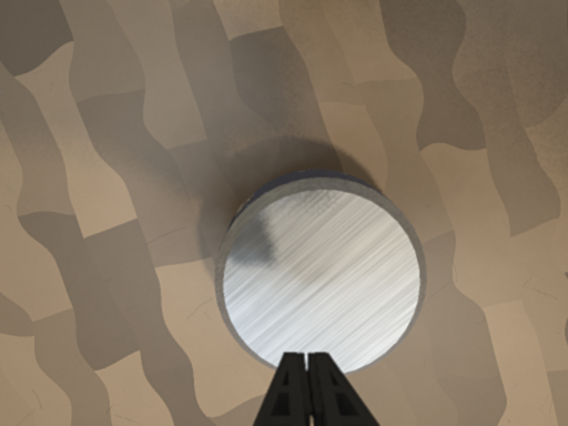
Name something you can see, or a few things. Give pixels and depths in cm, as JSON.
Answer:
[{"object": "can", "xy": [320, 271], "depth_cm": 19.2}]

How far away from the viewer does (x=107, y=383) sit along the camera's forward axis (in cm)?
23.9

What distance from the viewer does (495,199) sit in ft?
0.73

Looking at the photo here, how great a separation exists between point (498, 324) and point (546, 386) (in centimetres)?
4.2

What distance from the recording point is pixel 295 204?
18.6cm

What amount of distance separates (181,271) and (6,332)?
0.09 m

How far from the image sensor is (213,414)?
0.24 m

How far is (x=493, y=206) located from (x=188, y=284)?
0.472 ft

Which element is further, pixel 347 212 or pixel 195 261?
pixel 195 261

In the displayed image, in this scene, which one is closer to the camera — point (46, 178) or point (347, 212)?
point (347, 212)

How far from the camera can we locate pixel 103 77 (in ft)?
0.69

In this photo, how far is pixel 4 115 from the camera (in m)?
0.21

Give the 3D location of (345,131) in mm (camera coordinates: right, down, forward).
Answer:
(27, -36, 215)

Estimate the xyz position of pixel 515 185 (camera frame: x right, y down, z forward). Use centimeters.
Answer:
(10.4, -1.2, 22.1)

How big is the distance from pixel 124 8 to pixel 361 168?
0.12m

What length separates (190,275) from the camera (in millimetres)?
228

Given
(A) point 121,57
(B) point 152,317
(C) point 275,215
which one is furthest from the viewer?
(B) point 152,317

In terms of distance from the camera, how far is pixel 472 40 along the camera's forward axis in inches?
8.19
